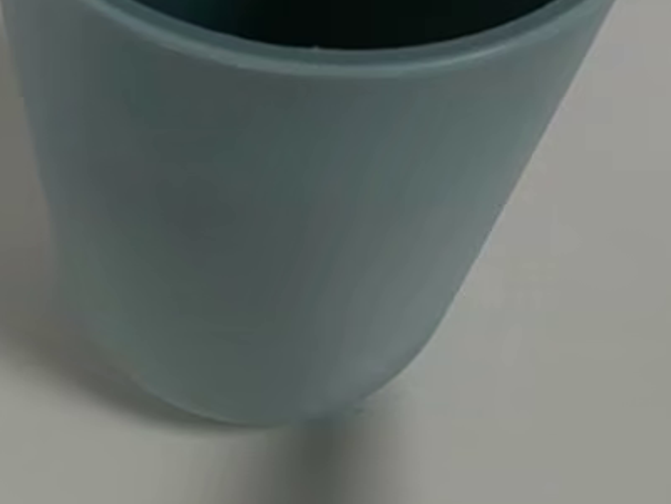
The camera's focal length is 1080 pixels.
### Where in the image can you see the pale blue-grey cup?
x=307, y=169

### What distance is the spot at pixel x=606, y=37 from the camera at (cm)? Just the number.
24.5

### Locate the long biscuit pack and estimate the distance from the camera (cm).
Not in this picture

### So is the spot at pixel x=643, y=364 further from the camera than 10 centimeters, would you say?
Yes

